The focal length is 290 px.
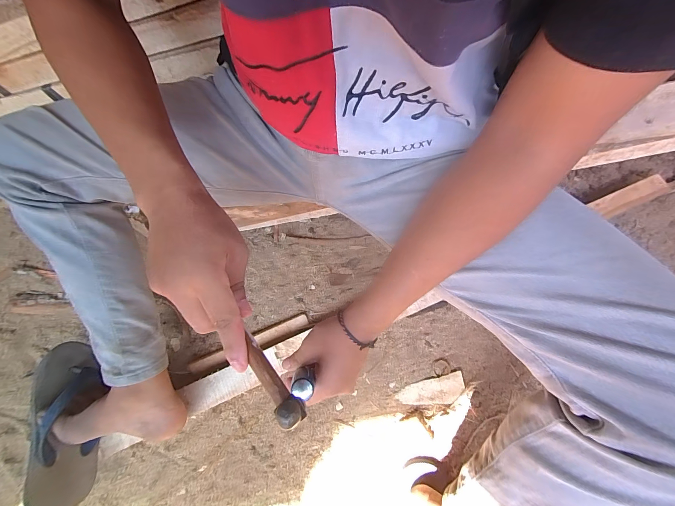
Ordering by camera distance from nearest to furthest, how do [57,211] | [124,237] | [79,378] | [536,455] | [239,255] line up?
[239,255] < [536,455] < [57,211] < [124,237] < [79,378]

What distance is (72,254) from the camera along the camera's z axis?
1.249ft

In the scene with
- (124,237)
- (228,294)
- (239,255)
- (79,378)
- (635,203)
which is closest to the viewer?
(228,294)

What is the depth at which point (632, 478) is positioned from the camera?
22.6 cm

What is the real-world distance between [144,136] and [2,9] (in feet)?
1.405

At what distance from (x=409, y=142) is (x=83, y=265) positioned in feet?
1.419

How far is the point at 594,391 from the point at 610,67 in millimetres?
223

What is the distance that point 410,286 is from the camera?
274 mm

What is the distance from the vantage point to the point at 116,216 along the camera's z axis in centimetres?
41.3

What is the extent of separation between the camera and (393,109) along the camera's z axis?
0.260 meters

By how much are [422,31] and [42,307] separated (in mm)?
799

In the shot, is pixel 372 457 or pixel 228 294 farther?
pixel 372 457

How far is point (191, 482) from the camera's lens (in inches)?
20.00

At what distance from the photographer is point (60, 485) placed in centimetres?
43.3

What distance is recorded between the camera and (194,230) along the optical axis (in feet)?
0.742

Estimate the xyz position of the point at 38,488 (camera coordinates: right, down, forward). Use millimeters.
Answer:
(-429, 338, 419)

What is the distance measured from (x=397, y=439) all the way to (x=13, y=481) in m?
0.676

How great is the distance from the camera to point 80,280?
0.386 metres

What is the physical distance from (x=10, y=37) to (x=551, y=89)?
0.649 meters

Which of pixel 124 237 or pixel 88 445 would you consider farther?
pixel 88 445

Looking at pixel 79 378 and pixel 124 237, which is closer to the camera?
pixel 124 237

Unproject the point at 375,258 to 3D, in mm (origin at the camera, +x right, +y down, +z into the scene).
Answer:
(77, 12, 590)

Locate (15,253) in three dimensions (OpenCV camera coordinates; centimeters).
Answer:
(-67.9, 0.1, 61.5)
